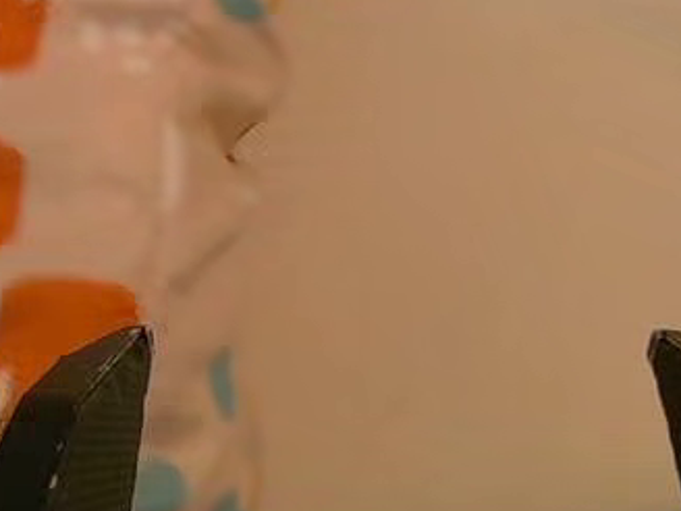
- For pixel [59, 410] and pixel [177, 262], which is farther from the camera?
- pixel [177, 262]
- I'm wondering how far pixel [73, 316] is from pixel [177, 262].
- 0.026 meters
- Depth to pixel [28, 154], please.
- 0.174 meters
- depth of pixel [73, 316]
- 0.163 meters
- What's the camera depth reading for pixel [142, 291]?
- 0.173 meters
